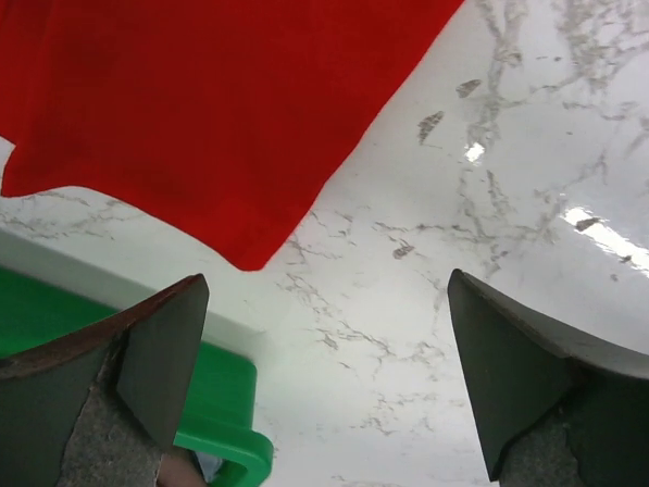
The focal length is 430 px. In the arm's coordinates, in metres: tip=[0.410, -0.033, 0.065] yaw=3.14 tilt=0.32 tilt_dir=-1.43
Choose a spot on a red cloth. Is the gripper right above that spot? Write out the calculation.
Red cloth: pixel (202, 95)
Where the gripper would land: (332, 209)
Offset right in the picture ≈ -0.048 m
Offset up in the picture ≈ 0.053 m
Picture right, in the arm's axes = (cos(yaw), sin(yaw)) = (cos(3.14), sin(3.14)) = (-1.000, 0.002)
Picture up, in the arm's axes = (-sin(yaw), cos(yaw)) = (-0.002, -1.000)
Move = offset right * picture right + offset up * picture up = -0.048 * (-1.000, 0.002) + 0.053 * (-0.002, -1.000) = (0.048, -0.053) m
New position = tip + move = (0.410, -0.033) + (0.048, -0.053) = (0.458, -0.086) m
Distance to move = sqrt(0.048^2 + (-0.053)^2) = 0.072 m
Lined up (within 0.02 m)? 0.072 >= 0.02, so no
